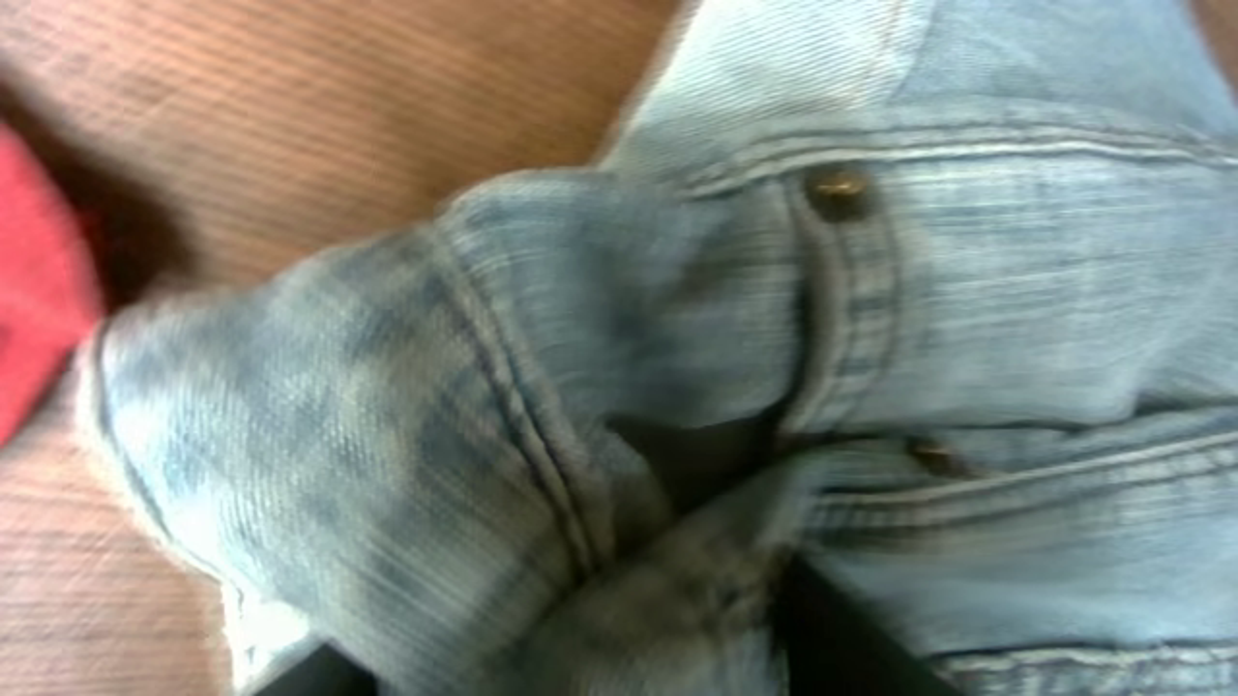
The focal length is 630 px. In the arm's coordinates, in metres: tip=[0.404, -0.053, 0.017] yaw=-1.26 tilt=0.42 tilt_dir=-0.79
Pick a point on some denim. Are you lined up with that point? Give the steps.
Denim: pixel (496, 443)
Going straight down, the gripper lands at: (614, 572)
Offset right in the image ≈ -0.019 m
Offset up in the image ≈ 0.029 m
Image right, in the arm's axes = (cos(yaw), sin(yaw)) = (cos(-1.26), sin(-1.26)) = (0.306, -0.952)
Image up, in the arm's axes = (-sin(yaw), cos(yaw)) = (0.952, 0.306)
Move = offset right * image right + offset up * image up = -0.019 * (0.306, -0.952) + 0.029 * (0.952, 0.306) = (0.022, 0.027) m
New position = tip + move = (0.404, -0.053) + (0.022, 0.027) = (0.426, -0.026) m
Length of the move = sqrt(0.022^2 + 0.027^2) = 0.035 m
Lined up (within 0.02 m)? 0.035 >= 0.02, so no
